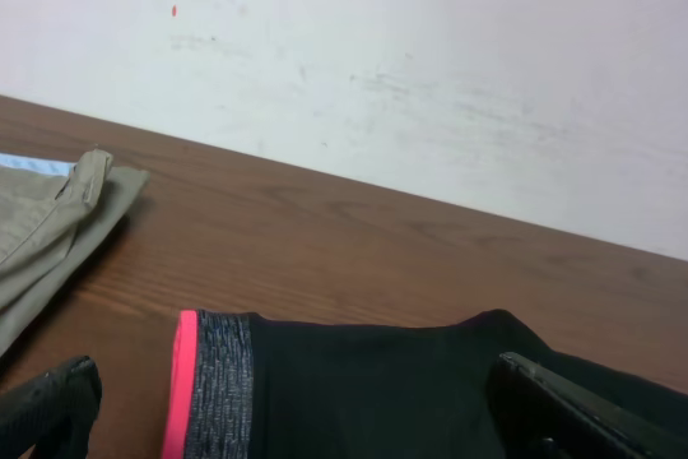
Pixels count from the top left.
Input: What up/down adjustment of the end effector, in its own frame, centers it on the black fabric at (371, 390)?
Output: Down 15.6cm.
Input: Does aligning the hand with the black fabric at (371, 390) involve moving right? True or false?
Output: true
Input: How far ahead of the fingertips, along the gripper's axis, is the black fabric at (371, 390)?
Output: Roughly 14.0cm.
